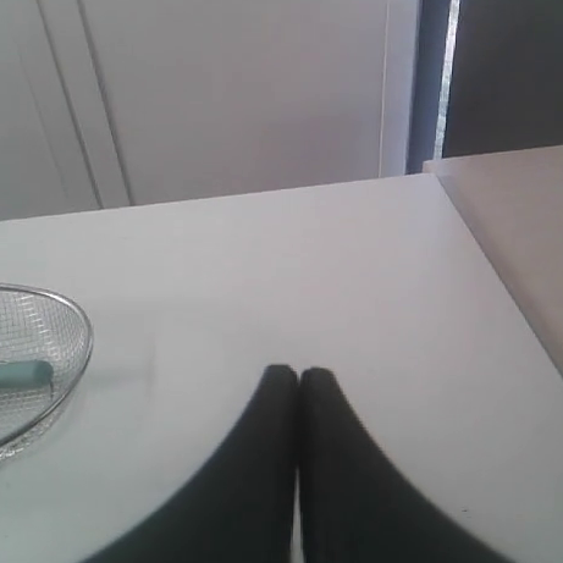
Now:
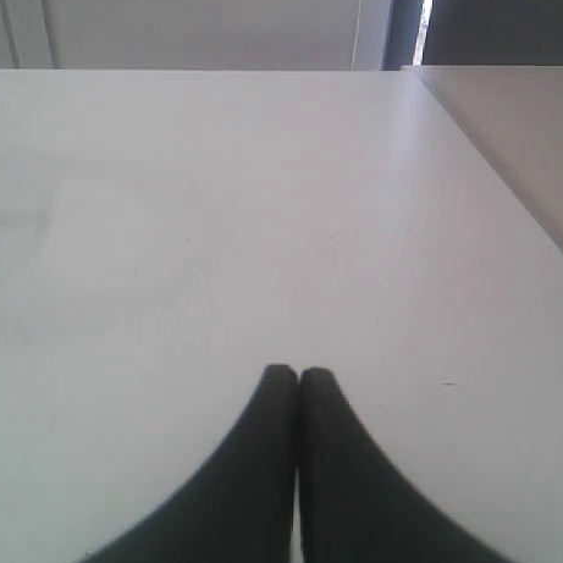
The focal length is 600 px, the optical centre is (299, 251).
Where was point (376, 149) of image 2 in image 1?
[404, 269]
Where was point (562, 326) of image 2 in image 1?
[556, 447]
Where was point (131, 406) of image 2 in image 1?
hidden
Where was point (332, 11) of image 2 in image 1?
[359, 105]
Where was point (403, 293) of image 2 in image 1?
[431, 423]
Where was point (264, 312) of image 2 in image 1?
hidden
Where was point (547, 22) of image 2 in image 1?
[556, 93]
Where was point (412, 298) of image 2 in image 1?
[438, 427]
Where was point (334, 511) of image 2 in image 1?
on the gripper
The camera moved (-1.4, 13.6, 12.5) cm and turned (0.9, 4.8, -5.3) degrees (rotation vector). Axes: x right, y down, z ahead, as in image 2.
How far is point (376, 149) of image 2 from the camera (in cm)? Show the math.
In image 1: (404, 269)
Lens distortion: small
Without the rotation = (404, 269) rotated by (-0.9, -4.8, 5.3) degrees = (350, 285)
Disparity in y = 285 - 149 = 136 px
Pixels from centre = 285 - 251 = 34 px
Depth = (focal length · move down - pixels from centre · move ahead) / disparity = (600 · 13.6 - 34 · 12.5) / 136 = (8160 - 425) / 136 = 7735 / 136 = 56.9 cm
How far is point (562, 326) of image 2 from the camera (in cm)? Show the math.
In image 1: (556, 447)
Lens distortion: small
Without the rotation = (556, 447) rotated by (-0.9, -4.8, 5.3) degrees = (481, 471)
Disparity in y = 471 - 326 = 145 px
Pixels from centre = 471 - 251 = 220 px
Depth = (focal length · move down - pixels from centre · move ahead) / disparity = (600 · 13.6 - 220 · 12.5) / 145 = (8160 - 2750) / 145 = 5410 / 145 = 37.3 cm
